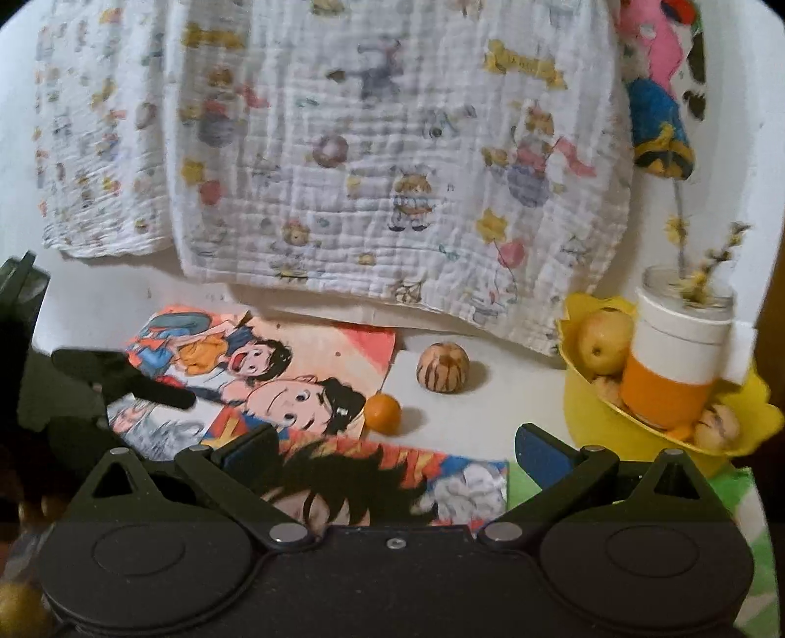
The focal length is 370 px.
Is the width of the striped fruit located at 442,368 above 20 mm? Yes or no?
yes
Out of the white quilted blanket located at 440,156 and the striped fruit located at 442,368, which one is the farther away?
the striped fruit
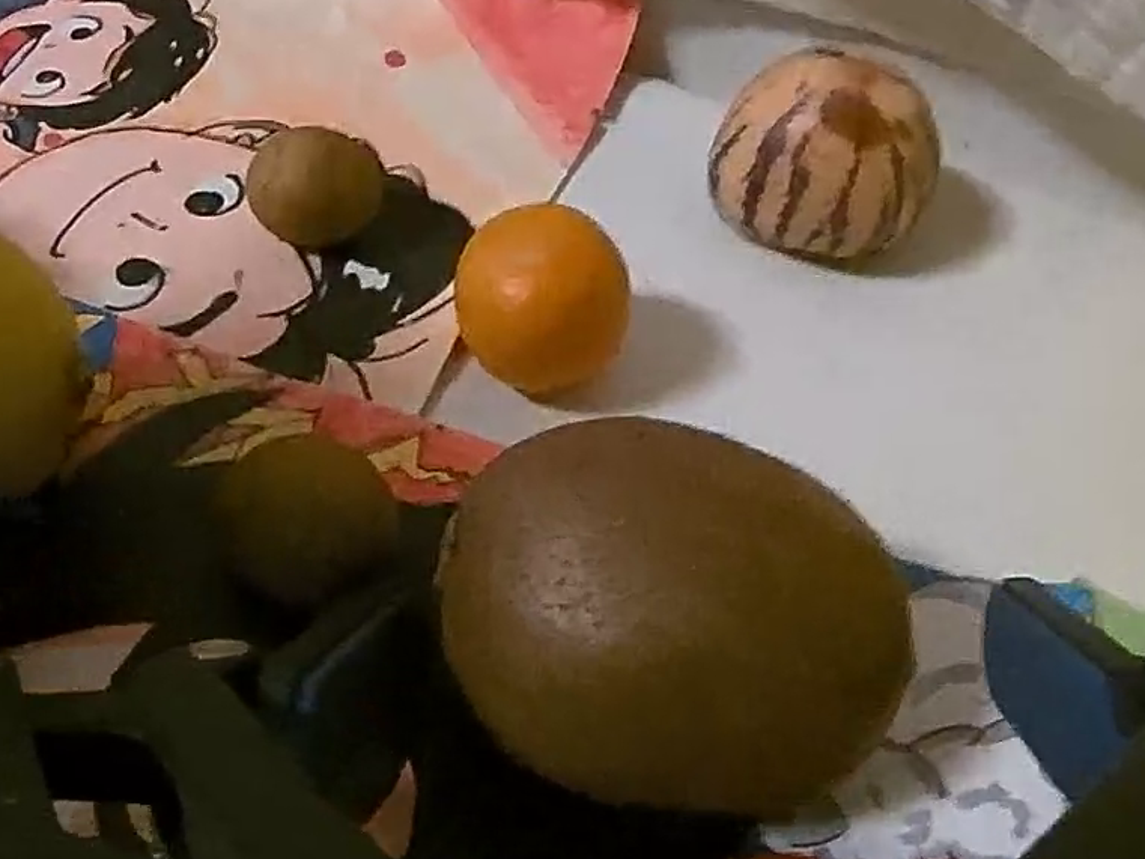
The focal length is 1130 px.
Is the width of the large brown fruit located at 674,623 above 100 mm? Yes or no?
no
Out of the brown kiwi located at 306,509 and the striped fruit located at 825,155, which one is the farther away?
the striped fruit
